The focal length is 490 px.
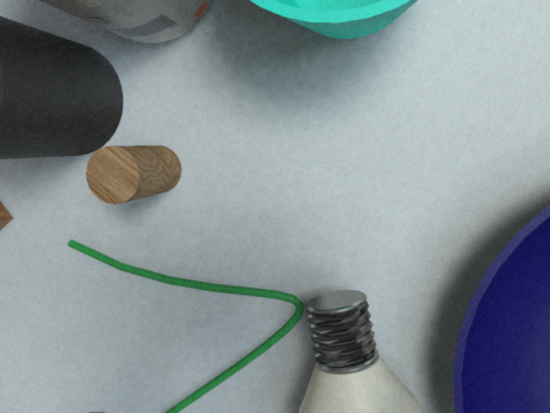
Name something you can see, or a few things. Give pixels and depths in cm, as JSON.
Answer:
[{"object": "bulb", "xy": [350, 360], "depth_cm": 18.9}, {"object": "cylinder", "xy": [132, 172], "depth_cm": 18.9}]

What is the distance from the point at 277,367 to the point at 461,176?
0.123 meters

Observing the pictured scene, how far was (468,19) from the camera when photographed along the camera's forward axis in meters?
0.202

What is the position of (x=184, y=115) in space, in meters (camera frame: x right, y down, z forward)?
(-0.043, -0.043, 0.229)

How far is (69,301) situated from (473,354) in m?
0.195

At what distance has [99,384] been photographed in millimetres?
256

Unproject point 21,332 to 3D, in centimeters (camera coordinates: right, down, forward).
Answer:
(-13.8, 6.9, 26.1)

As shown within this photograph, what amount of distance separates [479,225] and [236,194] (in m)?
0.108

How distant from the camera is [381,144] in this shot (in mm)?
214

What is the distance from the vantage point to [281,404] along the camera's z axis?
23.9cm

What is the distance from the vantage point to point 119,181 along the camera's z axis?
191 mm

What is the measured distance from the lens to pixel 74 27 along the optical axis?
0.767 ft

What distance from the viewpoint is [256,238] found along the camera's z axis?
23.0 centimetres

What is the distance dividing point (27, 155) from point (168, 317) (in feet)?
0.336

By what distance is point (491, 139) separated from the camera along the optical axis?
0.676ft
